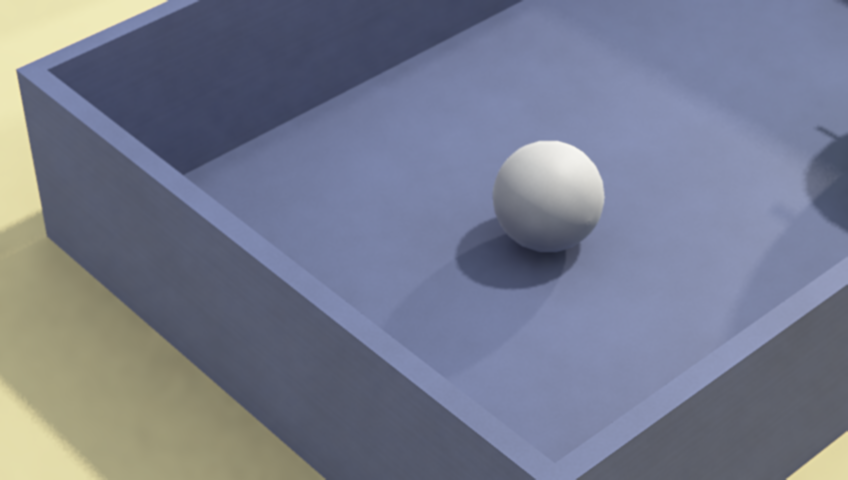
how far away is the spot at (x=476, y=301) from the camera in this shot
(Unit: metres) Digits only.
0.63

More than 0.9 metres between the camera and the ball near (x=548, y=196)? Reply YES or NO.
NO

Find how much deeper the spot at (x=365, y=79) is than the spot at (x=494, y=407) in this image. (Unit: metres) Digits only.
0.14

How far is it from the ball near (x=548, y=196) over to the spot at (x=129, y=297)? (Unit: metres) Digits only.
0.15

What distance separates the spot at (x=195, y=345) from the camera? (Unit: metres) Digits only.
0.60

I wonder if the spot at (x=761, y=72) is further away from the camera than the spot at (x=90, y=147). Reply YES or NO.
YES

